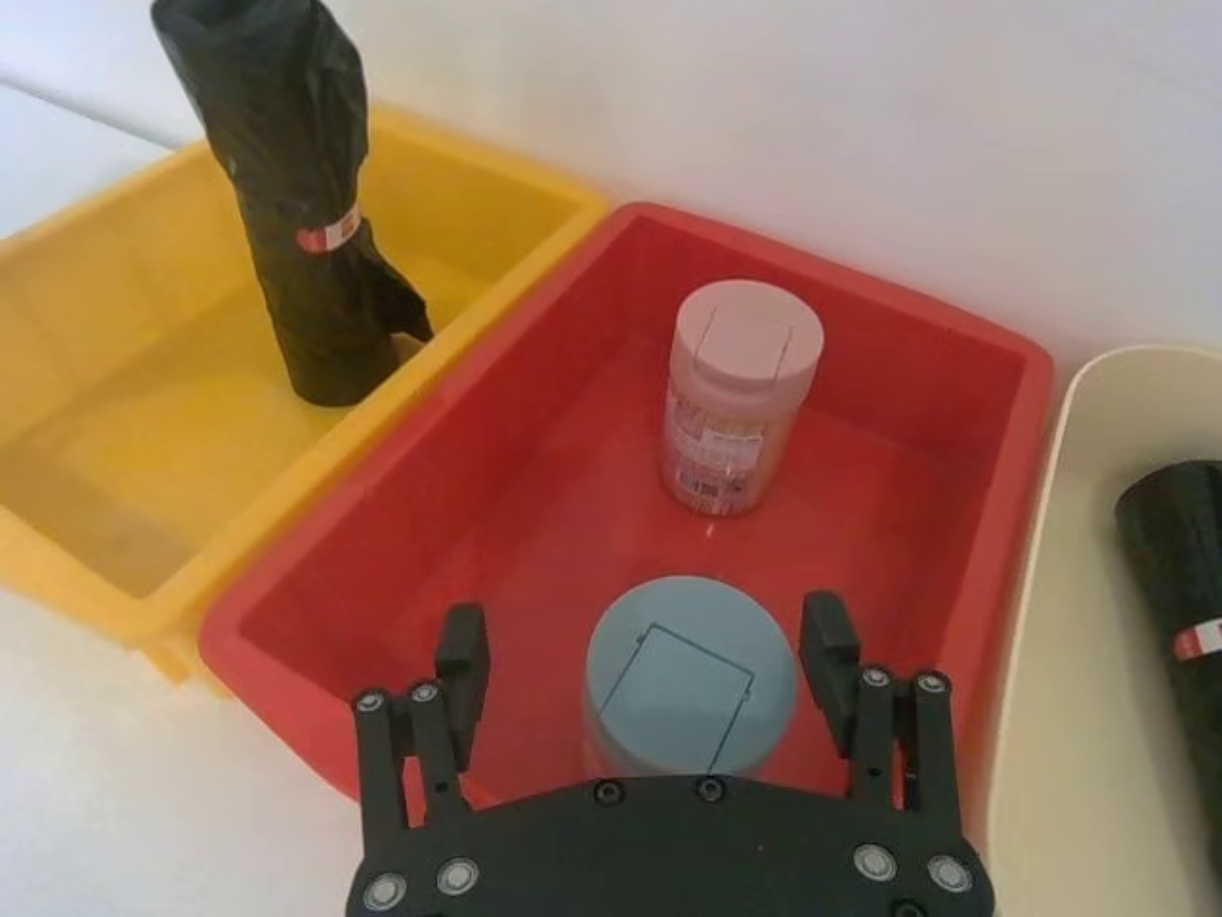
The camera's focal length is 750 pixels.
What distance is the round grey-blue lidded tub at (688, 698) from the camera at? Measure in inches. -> 6.6 in from the camera.
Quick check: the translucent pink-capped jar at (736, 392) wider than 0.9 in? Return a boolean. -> true
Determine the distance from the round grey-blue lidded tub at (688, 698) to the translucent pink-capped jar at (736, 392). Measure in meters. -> ~0.109 m
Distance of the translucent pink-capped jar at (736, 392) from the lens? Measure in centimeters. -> Roughly 24.4 cm.
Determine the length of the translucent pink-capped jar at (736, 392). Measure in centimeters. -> Estimated 9.0 cm.
